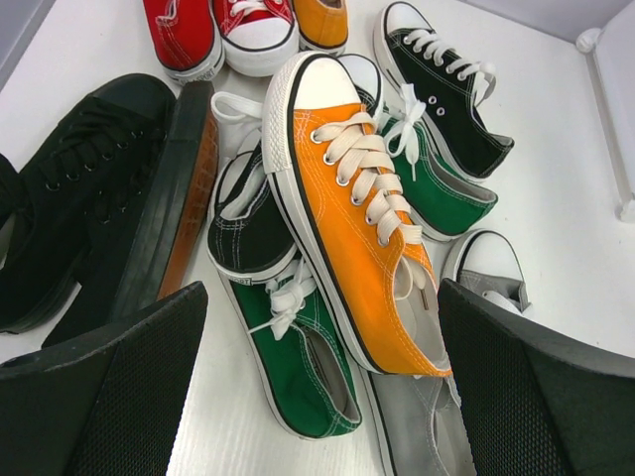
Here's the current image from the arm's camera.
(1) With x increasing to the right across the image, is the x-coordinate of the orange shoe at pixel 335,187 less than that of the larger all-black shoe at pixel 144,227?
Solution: no
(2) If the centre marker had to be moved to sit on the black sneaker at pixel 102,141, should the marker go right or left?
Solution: left
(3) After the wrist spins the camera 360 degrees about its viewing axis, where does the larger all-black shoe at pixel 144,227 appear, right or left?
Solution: left
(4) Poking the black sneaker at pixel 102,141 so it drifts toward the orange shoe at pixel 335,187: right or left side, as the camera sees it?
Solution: left
